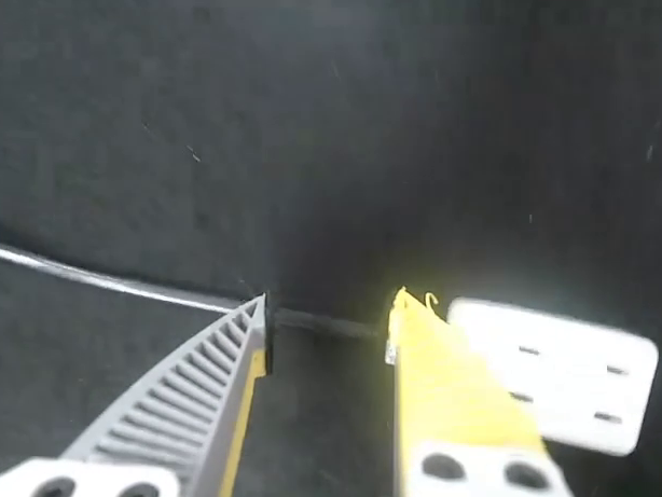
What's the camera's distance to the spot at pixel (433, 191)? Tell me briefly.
14.0 centimetres from the camera.
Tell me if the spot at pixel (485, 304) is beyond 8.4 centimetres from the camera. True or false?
True
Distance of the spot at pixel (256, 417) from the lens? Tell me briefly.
About 13.9 centimetres.
